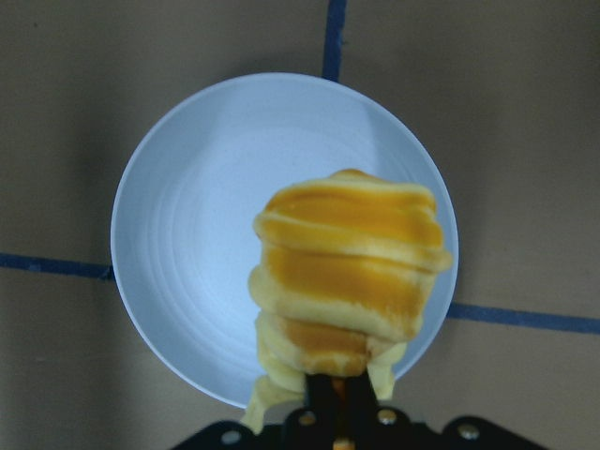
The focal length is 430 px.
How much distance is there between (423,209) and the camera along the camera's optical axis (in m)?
0.153

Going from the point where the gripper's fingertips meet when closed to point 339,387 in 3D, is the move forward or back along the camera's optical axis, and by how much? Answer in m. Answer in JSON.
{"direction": "back", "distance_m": 0.021}

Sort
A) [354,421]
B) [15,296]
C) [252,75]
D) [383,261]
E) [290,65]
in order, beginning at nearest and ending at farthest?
[354,421] < [383,261] < [252,75] < [290,65] < [15,296]

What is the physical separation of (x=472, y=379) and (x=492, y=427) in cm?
18.8

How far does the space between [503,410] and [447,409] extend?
35mm

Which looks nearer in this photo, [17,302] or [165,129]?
[165,129]

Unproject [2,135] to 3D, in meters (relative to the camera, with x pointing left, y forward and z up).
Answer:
(0.196, 0.278, 0.056)

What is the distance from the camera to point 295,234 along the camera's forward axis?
0.147 metres

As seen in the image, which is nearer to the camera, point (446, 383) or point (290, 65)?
point (290, 65)

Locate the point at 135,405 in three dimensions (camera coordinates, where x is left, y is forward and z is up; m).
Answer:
(0.121, 0.308, -0.131)

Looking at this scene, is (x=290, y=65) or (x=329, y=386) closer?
(x=329, y=386)

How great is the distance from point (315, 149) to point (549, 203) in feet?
0.460

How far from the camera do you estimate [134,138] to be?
27.1cm

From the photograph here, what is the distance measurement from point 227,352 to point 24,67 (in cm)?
22.0

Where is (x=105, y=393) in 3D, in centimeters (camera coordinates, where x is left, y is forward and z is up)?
(14.3, 30.9, -12.2)

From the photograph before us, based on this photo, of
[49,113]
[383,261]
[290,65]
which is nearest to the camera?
[383,261]

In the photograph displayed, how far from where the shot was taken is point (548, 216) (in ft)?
0.830

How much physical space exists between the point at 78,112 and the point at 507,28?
0.258 m

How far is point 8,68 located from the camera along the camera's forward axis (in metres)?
0.269

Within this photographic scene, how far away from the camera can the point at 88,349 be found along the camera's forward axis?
0.995 feet

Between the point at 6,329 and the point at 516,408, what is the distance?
0.353 m

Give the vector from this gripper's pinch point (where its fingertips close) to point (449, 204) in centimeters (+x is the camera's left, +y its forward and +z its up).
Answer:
(-6.6, 7.1, 6.9)

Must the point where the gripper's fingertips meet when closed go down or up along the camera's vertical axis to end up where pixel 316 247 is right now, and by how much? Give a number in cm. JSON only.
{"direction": "up", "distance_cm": 5.2}

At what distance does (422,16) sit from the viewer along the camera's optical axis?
23.9cm

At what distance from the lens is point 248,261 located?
0.275m

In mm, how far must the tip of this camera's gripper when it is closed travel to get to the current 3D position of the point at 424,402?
153

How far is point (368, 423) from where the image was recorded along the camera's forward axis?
112 mm
